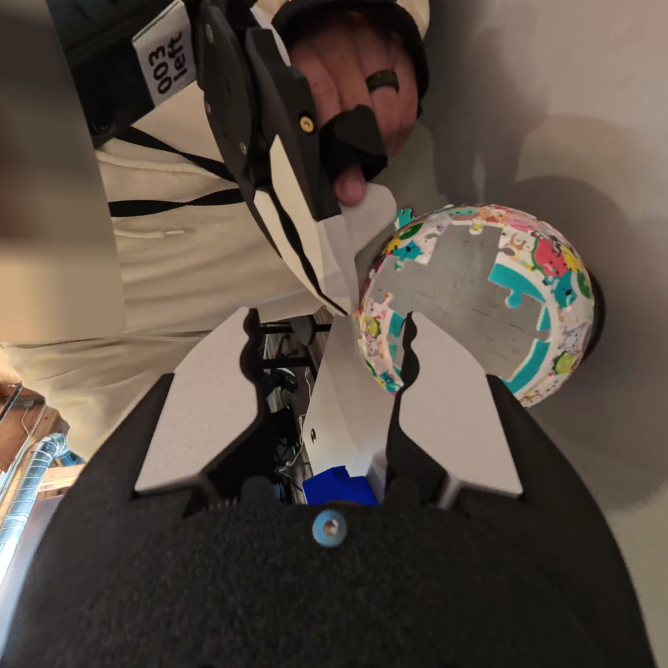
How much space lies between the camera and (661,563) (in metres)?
0.146

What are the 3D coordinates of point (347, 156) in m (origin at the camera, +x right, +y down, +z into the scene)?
(0.006, -0.082, 0.129)

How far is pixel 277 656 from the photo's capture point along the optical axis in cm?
3.7

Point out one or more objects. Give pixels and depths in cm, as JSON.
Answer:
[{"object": "ball", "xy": [466, 285], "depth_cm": 12.4}]

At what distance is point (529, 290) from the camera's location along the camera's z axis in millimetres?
116

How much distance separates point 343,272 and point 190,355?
84 millimetres

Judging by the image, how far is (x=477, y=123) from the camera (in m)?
0.239

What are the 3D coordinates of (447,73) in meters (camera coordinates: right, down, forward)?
(0.108, -0.247, 0.266)

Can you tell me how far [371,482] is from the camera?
1.361 feet

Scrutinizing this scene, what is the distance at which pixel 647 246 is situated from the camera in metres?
0.148

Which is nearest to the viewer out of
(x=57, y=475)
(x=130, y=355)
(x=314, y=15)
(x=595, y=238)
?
(x=314, y=15)

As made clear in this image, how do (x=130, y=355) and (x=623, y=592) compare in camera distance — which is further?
(x=130, y=355)

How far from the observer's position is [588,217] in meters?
0.171

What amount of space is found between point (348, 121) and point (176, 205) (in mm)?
268

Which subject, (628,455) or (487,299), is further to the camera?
(628,455)

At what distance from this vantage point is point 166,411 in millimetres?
75

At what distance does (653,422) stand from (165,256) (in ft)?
1.419

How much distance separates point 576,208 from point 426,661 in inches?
9.15
